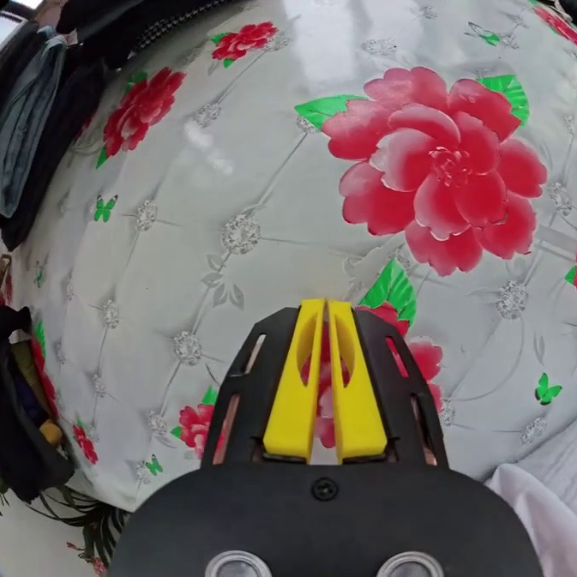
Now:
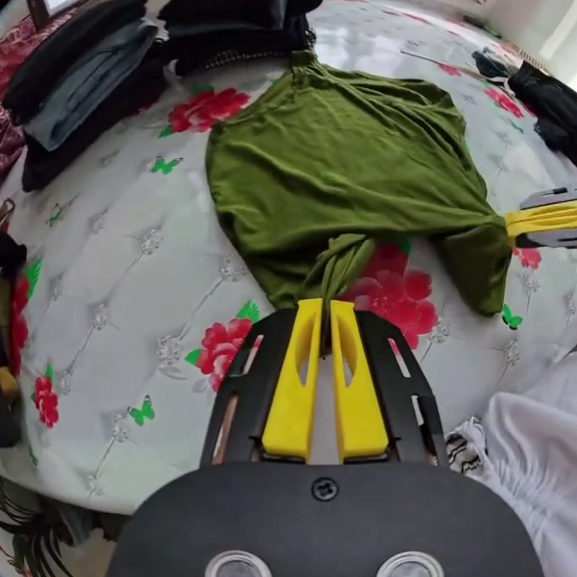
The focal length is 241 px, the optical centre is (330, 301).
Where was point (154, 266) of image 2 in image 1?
[124, 340]
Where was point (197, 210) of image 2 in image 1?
[141, 272]
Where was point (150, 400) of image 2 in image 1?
[160, 457]
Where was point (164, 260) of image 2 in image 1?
[129, 334]
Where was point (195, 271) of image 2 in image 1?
[158, 349]
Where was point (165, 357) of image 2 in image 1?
[160, 426]
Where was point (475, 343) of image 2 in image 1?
[491, 427]
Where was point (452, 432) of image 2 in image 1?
hidden
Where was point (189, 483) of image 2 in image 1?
on the gripper
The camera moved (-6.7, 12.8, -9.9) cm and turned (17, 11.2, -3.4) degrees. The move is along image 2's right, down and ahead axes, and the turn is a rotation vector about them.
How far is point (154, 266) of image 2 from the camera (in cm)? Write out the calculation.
Match in image 1: (124, 340)
Lens distortion: too large to triangulate
Depth by eye ≈ 24.7 cm
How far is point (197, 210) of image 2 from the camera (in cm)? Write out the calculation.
Match in image 1: (141, 272)
Lens distortion: too large to triangulate
Depth by eye ≈ 26.7 cm
